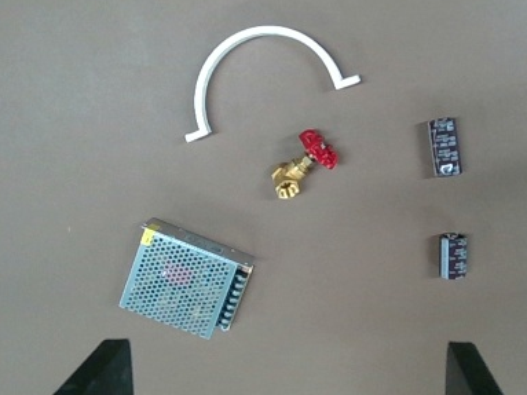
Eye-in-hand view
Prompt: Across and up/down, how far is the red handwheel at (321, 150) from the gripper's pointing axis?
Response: right by 0.3 inches, then up by 1.8 inches

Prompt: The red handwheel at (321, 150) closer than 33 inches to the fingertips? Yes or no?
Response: yes

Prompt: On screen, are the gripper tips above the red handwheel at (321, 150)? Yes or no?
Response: no

